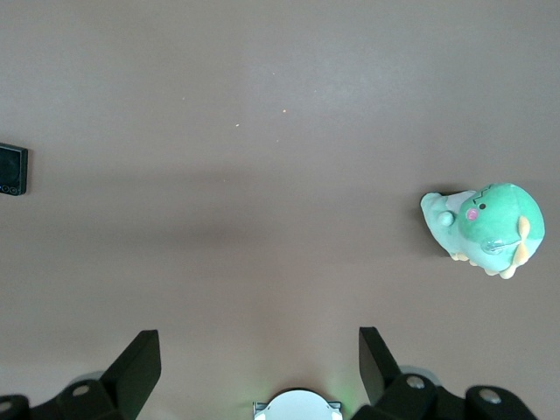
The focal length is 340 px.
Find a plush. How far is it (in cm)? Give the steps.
Pixel: (491, 227)
Edges: (436, 240), (544, 224)
Span in the image = √((544 - 436)² + (240 - 224)²) = 109 px
Actual span ≈ 15.7 cm
Distance from the camera = focal length × actual span / span in the image = 340 × 15.7 / 109 = 49.0 cm
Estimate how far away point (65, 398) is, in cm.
10.0
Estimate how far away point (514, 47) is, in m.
0.54
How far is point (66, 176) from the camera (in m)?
0.59
